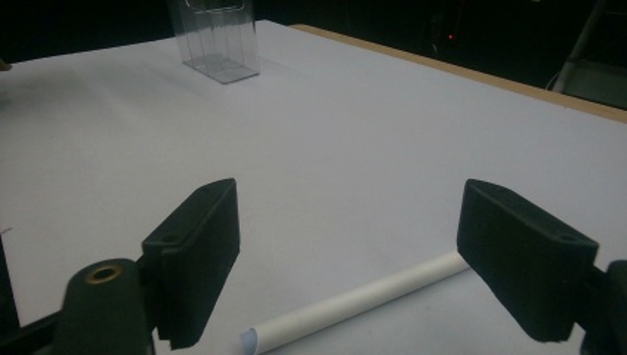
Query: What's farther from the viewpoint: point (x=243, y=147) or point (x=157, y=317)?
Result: point (x=243, y=147)
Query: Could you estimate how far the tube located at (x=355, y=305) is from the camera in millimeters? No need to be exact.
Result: 164
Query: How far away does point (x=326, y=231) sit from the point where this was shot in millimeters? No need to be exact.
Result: 215
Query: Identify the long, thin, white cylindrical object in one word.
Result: tube
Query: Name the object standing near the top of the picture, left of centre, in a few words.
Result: a clear plastic container
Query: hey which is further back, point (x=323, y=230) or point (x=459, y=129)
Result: point (x=459, y=129)
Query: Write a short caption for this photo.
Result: Open gripper above a white work surface
